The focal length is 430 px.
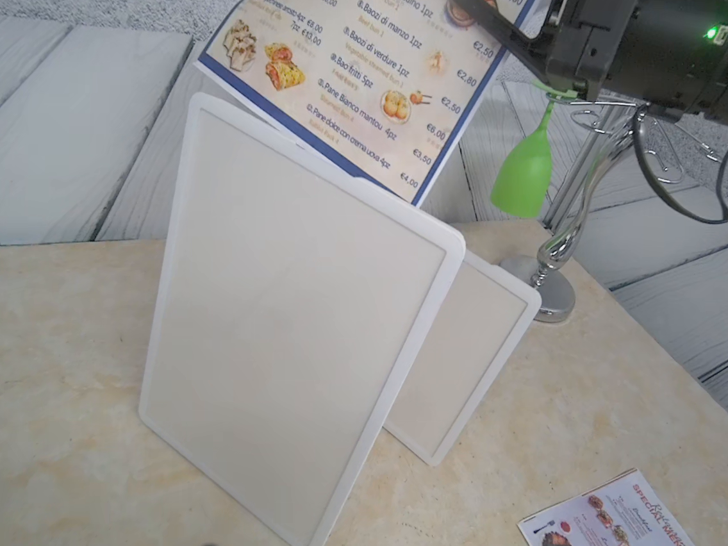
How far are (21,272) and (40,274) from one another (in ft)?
0.058

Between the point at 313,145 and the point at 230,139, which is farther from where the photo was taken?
the point at 230,139

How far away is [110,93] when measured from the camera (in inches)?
20.43

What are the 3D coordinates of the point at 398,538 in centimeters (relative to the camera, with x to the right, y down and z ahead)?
(3.3, 24.1, 39.2)

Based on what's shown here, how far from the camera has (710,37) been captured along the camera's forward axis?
200 millimetres

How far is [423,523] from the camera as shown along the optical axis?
1.341ft

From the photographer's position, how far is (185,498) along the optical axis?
1.216 feet

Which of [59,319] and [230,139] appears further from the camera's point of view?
[59,319]

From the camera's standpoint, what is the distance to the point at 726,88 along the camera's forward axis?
209 mm

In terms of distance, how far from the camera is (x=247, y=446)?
0.358 m

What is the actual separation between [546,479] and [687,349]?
456mm

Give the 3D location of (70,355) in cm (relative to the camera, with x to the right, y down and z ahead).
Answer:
(-30.2, 8.2, 44.0)

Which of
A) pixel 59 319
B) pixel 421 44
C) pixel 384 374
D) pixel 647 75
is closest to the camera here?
pixel 647 75

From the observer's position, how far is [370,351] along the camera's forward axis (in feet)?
0.975

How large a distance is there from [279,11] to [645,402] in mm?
661

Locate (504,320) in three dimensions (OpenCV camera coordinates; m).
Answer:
(0.131, 0.044, 0.394)

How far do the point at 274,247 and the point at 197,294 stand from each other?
0.283ft

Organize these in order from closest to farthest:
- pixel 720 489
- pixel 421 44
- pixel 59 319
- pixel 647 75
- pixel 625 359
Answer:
1. pixel 647 75
2. pixel 421 44
3. pixel 59 319
4. pixel 720 489
5. pixel 625 359

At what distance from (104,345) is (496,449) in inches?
17.88

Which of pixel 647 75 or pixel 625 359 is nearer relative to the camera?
pixel 647 75

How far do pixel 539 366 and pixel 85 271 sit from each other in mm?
613

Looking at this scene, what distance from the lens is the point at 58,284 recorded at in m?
0.499

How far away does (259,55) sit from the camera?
0.936 feet
